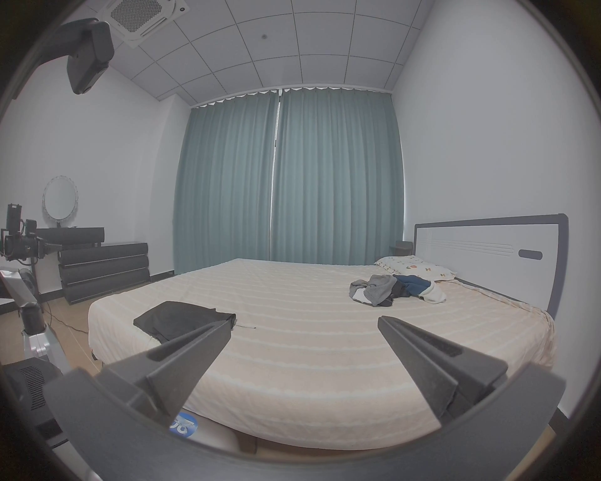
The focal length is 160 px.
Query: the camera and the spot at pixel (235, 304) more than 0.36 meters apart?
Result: Yes
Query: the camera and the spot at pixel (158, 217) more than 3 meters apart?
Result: No
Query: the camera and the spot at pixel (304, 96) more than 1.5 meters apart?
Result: Yes
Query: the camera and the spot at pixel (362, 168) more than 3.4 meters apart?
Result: No
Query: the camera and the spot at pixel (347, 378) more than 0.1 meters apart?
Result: Yes
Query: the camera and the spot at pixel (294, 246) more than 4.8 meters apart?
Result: No
